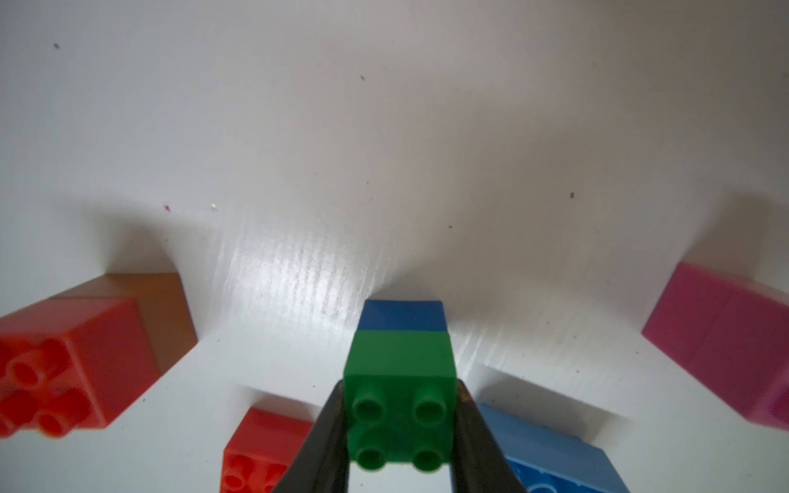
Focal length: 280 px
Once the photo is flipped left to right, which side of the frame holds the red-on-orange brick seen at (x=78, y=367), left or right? right
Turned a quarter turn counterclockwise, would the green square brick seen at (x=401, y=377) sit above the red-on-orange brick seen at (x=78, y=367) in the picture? yes
